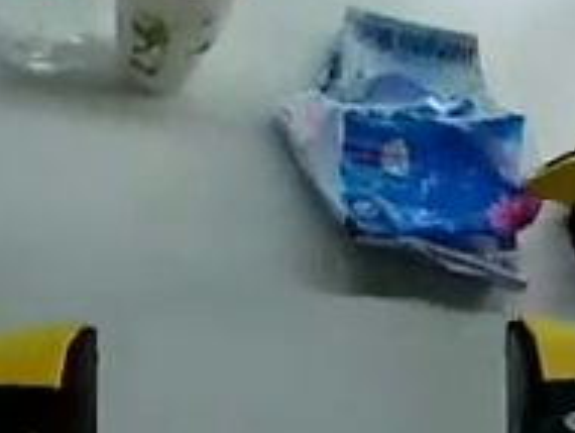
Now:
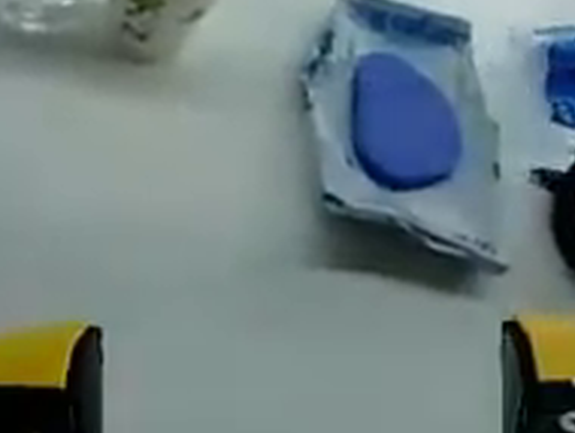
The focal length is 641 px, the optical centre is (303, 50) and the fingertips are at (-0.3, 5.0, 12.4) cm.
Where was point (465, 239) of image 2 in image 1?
[483, 258]
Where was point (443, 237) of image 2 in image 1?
[461, 258]
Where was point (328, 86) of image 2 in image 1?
[338, 110]
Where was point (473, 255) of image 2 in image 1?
[492, 274]
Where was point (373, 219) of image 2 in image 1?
[389, 243]
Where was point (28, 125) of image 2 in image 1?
[41, 165]
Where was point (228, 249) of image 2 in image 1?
[237, 277]
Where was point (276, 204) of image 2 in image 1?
[288, 229]
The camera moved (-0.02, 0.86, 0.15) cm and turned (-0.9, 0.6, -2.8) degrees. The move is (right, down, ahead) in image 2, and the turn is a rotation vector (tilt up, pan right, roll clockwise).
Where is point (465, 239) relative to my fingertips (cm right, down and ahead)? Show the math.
Same point in image 1: (483, 258)
Lens distortion: too large to triangulate
Depth by eye ≈ 31.2 cm
Right of the camera ≈ 8.3 cm
Down from the camera ≈ 9.8 cm
From the fingertips = (right, down, depth) − fingertips = (8.3, 9.8, 31.2) − (-0.3, 5.0, 12.4) = (8.6, 4.8, 18.8) cm
Would closing now pinch that exact spot? no
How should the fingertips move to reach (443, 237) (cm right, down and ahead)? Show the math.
Same point in image 1: (461, 258)
Lens distortion: too large to triangulate
Depth by eye ≈ 29.9 cm
Right of the camera ≈ 6.8 cm
Down from the camera ≈ 9.2 cm
From the fingertips = (right, down, depth) − fingertips = (6.8, 9.2, 29.9) − (-0.3, 5.0, 12.4) = (7.1, 4.2, 17.5) cm
Would closing now pinch that exact spot? no
